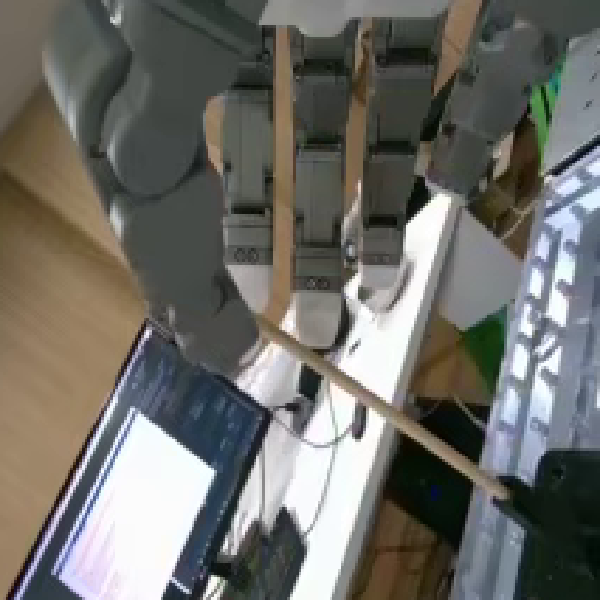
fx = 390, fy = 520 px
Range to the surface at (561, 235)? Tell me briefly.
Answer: The depth of the surface at (561, 235) is 27.7cm.
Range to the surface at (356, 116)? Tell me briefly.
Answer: The depth of the surface at (356, 116) is 320.1cm.
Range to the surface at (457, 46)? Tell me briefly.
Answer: The depth of the surface at (457, 46) is 244.2cm.
